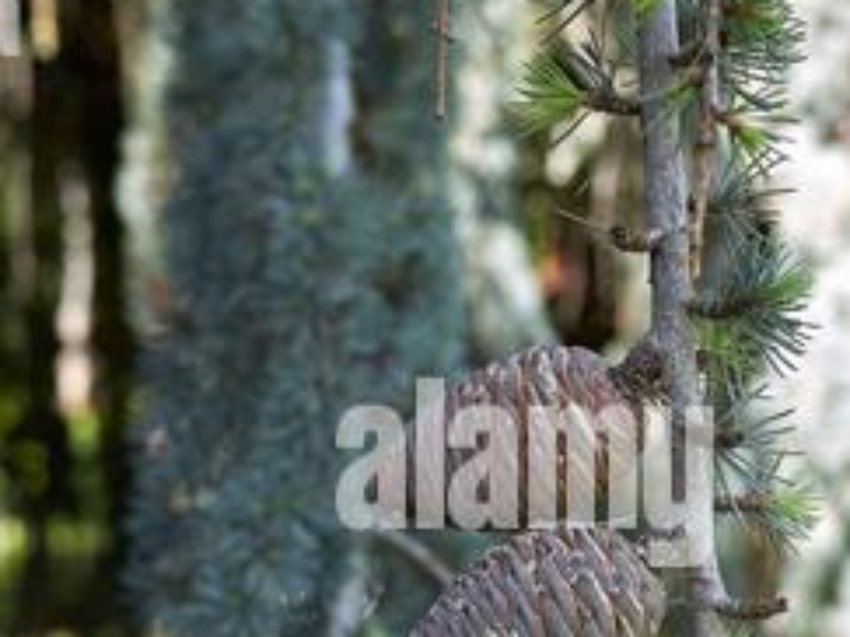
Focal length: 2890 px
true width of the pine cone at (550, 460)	4 cm.
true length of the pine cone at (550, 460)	8 cm.
